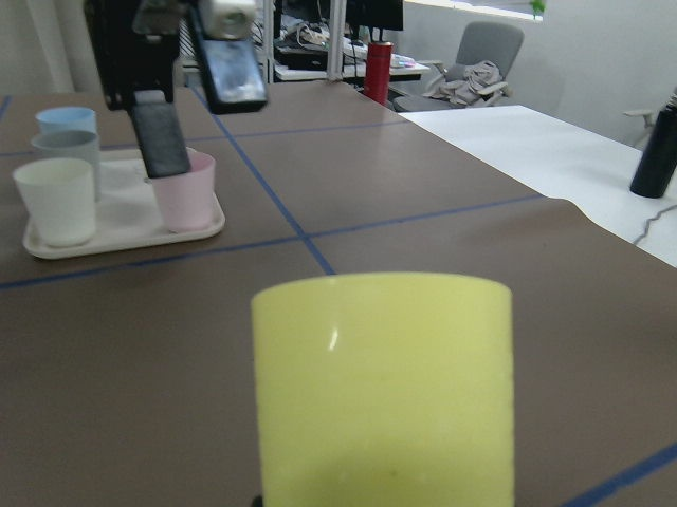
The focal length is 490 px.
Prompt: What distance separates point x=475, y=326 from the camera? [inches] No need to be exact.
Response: 4 inches

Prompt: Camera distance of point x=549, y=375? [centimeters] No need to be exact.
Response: 43 centimeters

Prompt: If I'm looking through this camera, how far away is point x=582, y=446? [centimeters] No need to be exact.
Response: 36 centimeters

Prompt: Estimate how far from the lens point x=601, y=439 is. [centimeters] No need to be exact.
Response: 37 centimeters

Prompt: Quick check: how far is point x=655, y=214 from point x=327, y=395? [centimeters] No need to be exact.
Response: 107 centimeters

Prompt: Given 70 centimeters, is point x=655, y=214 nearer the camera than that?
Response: nope

